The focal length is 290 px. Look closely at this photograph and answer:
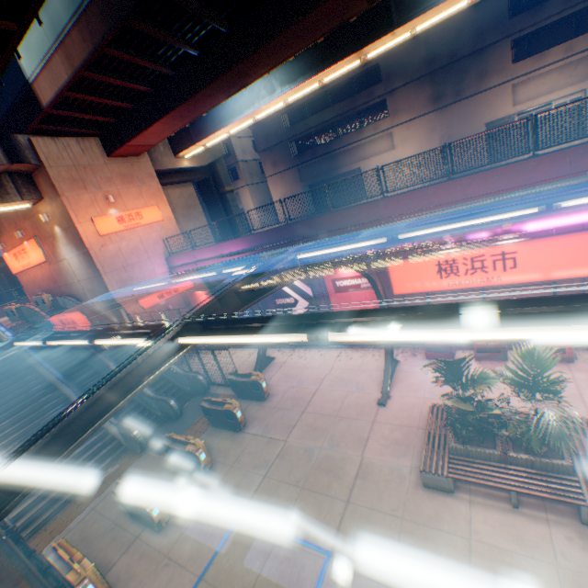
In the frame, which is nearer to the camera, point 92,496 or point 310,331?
point 310,331

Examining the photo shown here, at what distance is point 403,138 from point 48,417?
33.9m

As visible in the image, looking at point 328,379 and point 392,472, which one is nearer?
point 392,472

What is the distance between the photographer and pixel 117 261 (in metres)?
17.8

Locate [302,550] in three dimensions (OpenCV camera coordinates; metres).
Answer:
(0.22, 6.53, 7.48)

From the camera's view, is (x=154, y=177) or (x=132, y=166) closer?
(x=132, y=166)

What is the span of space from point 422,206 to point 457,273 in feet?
9.95

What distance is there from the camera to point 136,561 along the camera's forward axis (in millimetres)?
8516

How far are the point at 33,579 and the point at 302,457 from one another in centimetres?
892

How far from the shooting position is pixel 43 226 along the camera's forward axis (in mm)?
17984

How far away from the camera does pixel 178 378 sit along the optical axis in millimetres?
16734

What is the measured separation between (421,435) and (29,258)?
2589 centimetres

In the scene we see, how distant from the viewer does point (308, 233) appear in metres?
14.5

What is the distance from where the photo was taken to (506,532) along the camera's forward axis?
6.59 metres

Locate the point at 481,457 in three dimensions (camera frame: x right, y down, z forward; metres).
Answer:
(4.89, 4.24, 7.65)

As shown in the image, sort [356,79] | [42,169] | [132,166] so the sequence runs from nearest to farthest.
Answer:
[42,169], [132,166], [356,79]

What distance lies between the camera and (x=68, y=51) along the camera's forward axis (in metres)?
11.5

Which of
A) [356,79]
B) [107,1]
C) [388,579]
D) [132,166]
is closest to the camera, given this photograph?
[388,579]

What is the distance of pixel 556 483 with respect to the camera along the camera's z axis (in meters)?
6.62

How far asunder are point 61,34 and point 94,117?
4.34 metres

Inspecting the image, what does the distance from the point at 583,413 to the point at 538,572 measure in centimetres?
496

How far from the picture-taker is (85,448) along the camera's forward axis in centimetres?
1306

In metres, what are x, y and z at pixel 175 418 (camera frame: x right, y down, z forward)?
(-5.81, 6.13, 14.47)
